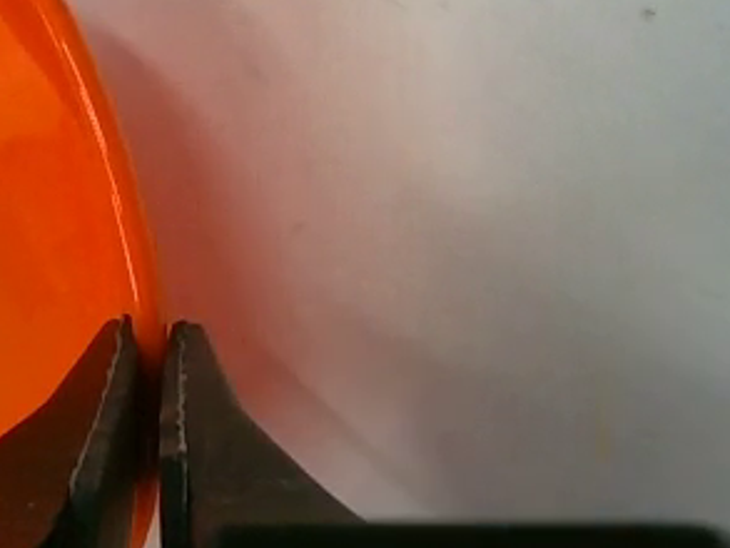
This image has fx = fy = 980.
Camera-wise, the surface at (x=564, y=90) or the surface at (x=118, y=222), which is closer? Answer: the surface at (x=118, y=222)
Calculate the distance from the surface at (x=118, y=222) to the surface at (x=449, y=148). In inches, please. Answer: About 2.3 inches apart.
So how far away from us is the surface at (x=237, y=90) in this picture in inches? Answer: The surface at (x=237, y=90) sits about 7.4 inches away.
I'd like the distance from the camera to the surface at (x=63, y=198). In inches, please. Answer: Depth: 7.0 inches.
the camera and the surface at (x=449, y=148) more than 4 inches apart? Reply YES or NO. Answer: YES
